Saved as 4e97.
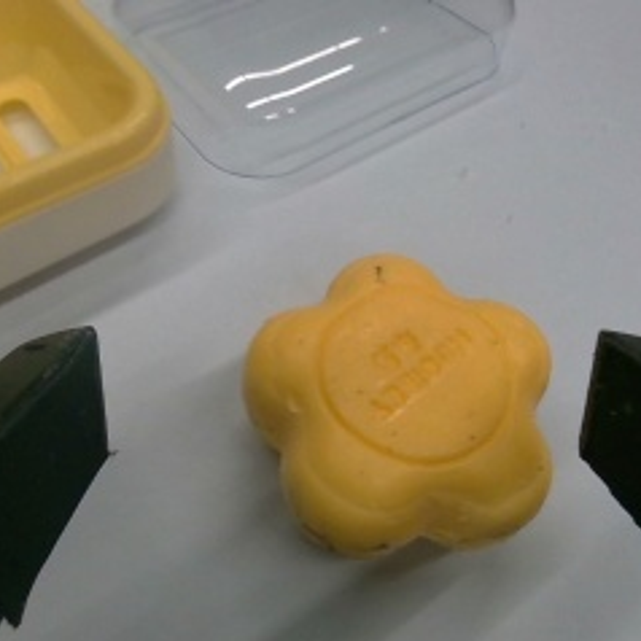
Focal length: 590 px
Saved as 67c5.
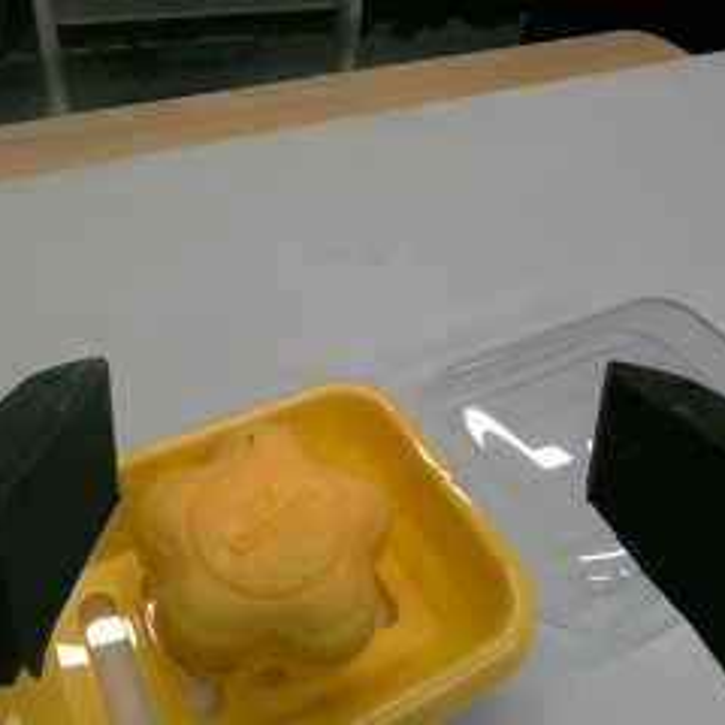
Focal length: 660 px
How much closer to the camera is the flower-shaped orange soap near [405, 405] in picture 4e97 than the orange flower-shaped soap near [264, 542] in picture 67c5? 4.5 centimeters.
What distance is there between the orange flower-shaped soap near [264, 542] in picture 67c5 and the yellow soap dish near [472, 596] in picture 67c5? 6.0 centimeters.
